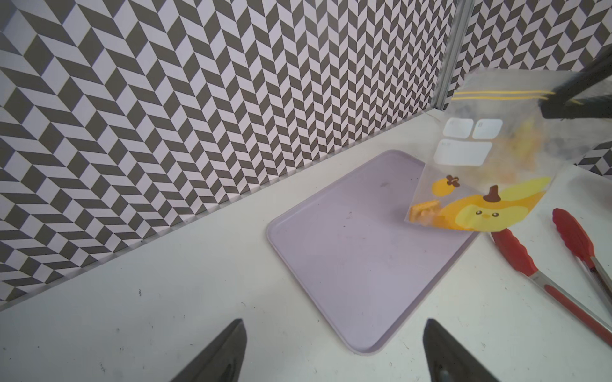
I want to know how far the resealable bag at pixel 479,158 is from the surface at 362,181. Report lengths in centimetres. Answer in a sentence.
The distance separating the resealable bag at pixel 479,158 and the surface at 362,181 is roughly 24.7 cm.
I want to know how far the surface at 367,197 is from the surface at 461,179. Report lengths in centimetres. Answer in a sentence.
The distance separating the surface at 367,197 and the surface at 461,179 is roughly 19.1 cm.
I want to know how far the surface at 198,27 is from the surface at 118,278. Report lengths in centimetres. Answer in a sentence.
The distance separating the surface at 198,27 and the surface at 118,278 is roughly 40.7 cm.
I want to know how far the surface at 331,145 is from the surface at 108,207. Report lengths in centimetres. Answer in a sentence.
The distance separating the surface at 331,145 and the surface at 108,207 is roughly 50.5 cm.
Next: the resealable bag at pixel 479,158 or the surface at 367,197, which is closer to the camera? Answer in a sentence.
Of the resealable bag at pixel 479,158 and the surface at 367,197, the one in front from the camera's view is the resealable bag at pixel 479,158.
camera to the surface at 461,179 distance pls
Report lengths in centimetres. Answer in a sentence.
The distance from the camera to the surface at 461,179 is 29.0 cm.
